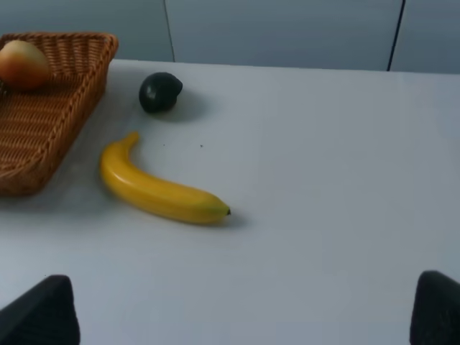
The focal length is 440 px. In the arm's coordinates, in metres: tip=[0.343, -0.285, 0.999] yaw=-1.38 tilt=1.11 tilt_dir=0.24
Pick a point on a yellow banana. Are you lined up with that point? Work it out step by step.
Yellow banana: pixel (157, 187)
Spot straight below the gripper: below the image
Gap right in the image ≈ -0.089 m
Gap up in the image ≈ 0.231 m
Image right, in the arm's axes = (cos(yaw), sin(yaw)) = (cos(-1.38), sin(-1.38)) = (0.190, -0.982)
Image up, in the arm's axes = (-sin(yaw), cos(yaw)) = (0.982, 0.190)
Move = gap right · image right + gap up · image up = -0.089 · (0.190, -0.982) + 0.231 · (0.982, 0.190) = (0.210, 0.131) m
Goal = tip + move = (0.343, -0.285) + (0.210, 0.131) = (0.553, -0.154) m
Length of the move = √(0.210² + 0.131²) = 0.248 m
Lined up (within 0.02 m)? 0.248 ≥ 0.02, so no
